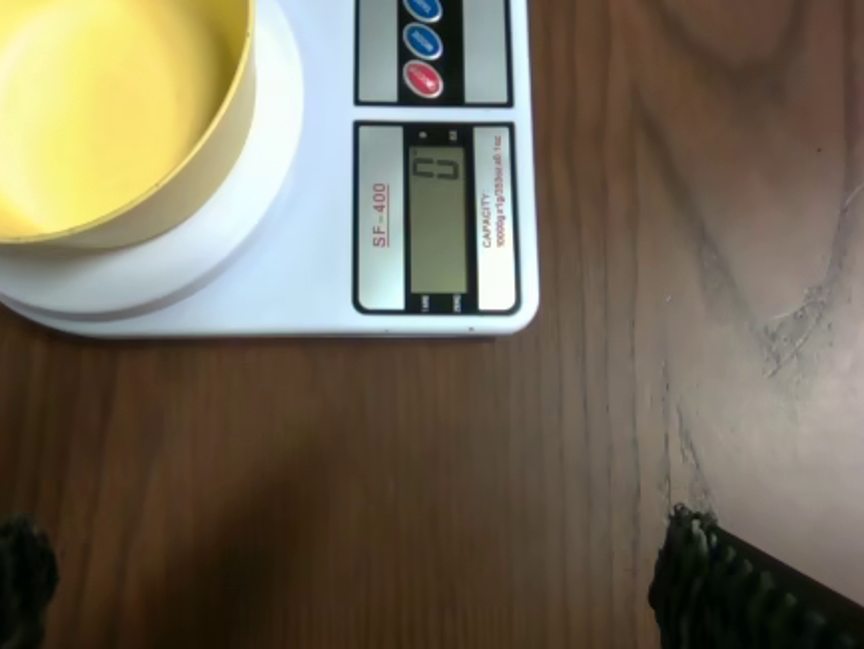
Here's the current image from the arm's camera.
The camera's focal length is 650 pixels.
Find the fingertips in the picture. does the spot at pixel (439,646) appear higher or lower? Lower
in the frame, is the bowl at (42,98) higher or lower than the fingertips Higher
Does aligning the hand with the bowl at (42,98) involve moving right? Nope
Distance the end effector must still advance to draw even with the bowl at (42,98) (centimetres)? ~15.7 centimeters
